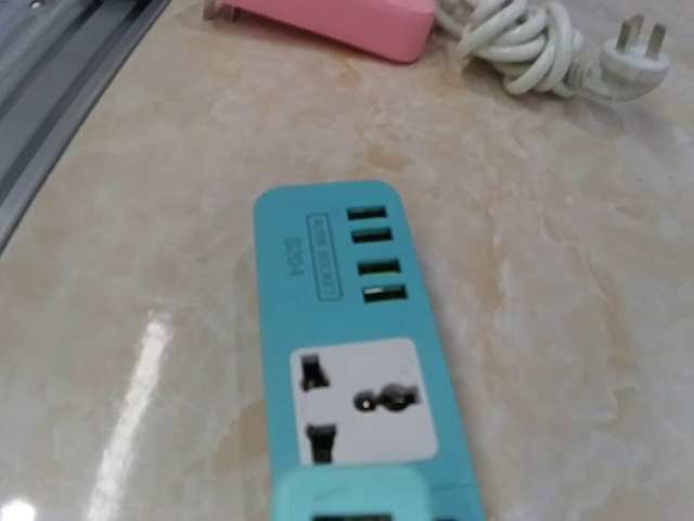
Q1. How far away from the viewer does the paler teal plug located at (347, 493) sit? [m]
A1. About 0.08 m

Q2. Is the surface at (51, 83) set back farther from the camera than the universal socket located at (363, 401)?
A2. Yes

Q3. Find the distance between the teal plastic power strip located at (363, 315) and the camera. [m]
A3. About 0.15 m

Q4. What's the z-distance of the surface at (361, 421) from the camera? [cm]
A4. About 13 cm

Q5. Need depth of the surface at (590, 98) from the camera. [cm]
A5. About 29 cm

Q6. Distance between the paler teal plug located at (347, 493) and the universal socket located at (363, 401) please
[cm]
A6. About 6 cm

